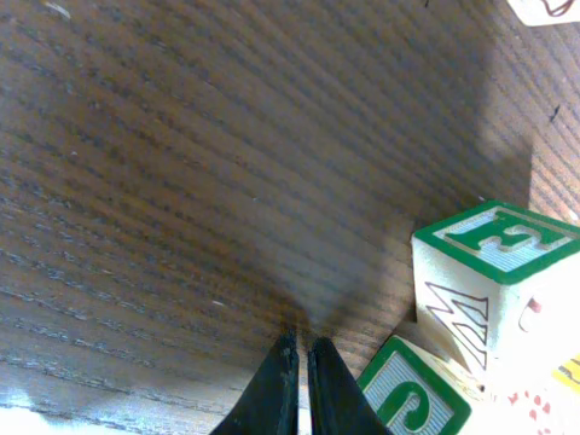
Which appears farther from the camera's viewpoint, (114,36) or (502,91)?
(502,91)

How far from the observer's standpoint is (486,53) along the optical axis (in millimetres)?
90

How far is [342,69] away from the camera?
0.078 metres

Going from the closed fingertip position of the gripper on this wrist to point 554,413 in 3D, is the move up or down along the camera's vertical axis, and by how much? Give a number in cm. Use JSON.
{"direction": "down", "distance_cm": 2.2}

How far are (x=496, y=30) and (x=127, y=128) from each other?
8.3cm

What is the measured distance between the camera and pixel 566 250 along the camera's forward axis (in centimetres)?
8.0

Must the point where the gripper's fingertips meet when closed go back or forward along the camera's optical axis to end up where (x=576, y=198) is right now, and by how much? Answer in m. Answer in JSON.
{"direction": "forward", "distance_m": 0.026}

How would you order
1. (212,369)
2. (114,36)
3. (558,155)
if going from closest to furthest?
(114,36), (212,369), (558,155)

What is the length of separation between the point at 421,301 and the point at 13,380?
9.1cm

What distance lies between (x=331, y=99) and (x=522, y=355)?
0.069m

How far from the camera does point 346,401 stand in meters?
0.062

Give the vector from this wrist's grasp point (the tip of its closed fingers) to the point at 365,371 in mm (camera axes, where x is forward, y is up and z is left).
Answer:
(13, -9, -19)

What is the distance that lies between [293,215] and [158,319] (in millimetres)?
35

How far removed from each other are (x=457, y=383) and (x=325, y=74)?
77 mm

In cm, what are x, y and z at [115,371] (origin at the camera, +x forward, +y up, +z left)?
(8.1, -3.2, 3.6)

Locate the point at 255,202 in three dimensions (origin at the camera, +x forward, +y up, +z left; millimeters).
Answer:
(80, 3, 7)

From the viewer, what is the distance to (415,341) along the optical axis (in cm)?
10.9

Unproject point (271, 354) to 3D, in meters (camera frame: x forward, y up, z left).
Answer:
(0.082, -0.028, 0.004)

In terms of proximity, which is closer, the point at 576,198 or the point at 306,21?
the point at 306,21

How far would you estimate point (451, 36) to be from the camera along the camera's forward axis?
0.085 m

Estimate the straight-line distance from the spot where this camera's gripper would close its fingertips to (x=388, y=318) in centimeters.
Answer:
2.8

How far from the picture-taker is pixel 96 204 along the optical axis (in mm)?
69

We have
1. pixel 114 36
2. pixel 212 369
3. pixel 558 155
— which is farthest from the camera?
pixel 558 155

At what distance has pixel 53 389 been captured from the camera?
0.253ft

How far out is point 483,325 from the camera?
83mm

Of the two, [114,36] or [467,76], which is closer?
[114,36]

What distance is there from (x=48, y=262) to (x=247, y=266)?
36 mm
